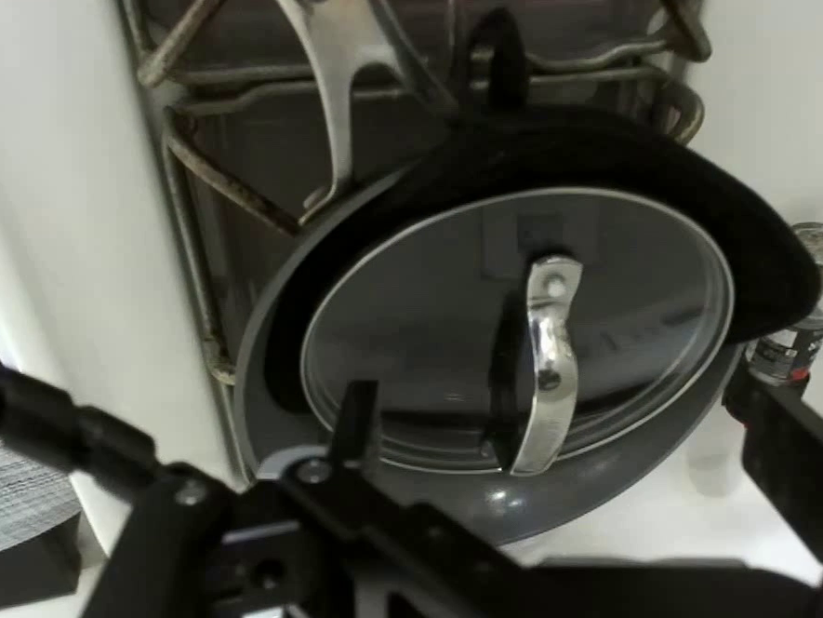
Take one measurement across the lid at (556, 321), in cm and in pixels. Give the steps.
Real span: about 16.2 cm
Edges: (301, 375), (731, 285)
Span in the image = sqrt((731 - 301)^2 + (375 - 285)^2) = 439 px
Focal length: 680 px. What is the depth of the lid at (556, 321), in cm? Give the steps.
Depth = focal length * real span / span in the image = 680 * 16.2 / 439 = 25.1 cm
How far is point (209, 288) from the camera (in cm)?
29.5
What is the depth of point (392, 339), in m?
0.255
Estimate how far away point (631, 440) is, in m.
0.316
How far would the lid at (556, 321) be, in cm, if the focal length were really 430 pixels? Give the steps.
Depth = focal length * real span / span in the image = 430 * 16.2 / 439 = 15.9 cm
